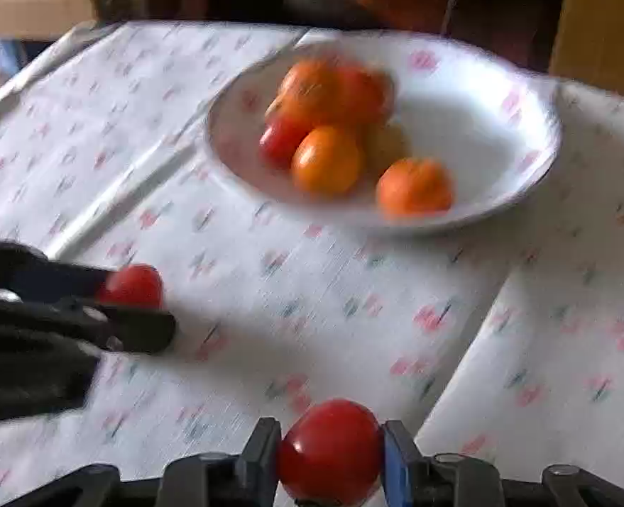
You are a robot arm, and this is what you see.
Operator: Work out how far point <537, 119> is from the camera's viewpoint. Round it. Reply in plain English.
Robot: The estimated depth of point <537, 119> from the camera is 25 cm.
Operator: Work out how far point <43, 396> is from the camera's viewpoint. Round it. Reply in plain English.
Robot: The estimated depth of point <43, 396> from the camera is 12 cm.
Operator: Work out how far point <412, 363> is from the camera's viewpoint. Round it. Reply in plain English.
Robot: The estimated depth of point <412, 363> from the camera is 20 cm.
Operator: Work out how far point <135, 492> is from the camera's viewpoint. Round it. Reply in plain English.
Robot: The estimated depth of point <135, 492> from the camera is 8 cm.
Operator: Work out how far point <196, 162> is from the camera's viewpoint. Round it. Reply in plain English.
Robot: The estimated depth of point <196, 162> from the camera is 30 cm.
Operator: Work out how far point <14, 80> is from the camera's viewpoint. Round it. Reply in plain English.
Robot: The estimated depth of point <14, 80> from the camera is 41 cm.
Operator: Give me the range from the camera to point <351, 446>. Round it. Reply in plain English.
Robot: The depth at point <351, 446> is 12 cm.
